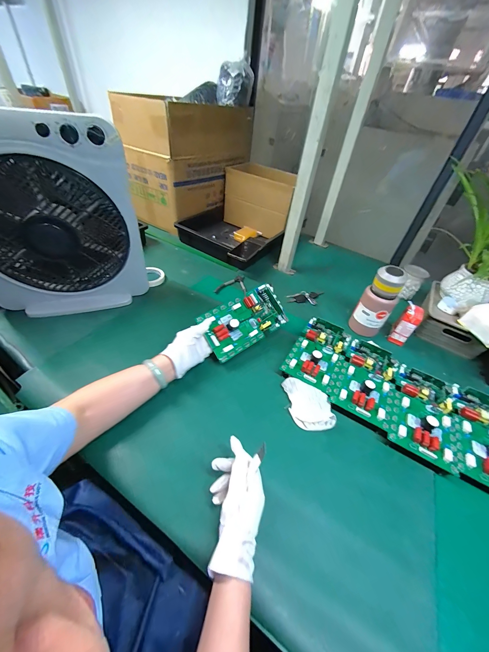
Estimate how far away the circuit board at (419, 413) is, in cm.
53.4
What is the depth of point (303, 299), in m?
0.847
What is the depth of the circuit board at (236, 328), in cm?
62.4
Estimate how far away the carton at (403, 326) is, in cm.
72.1
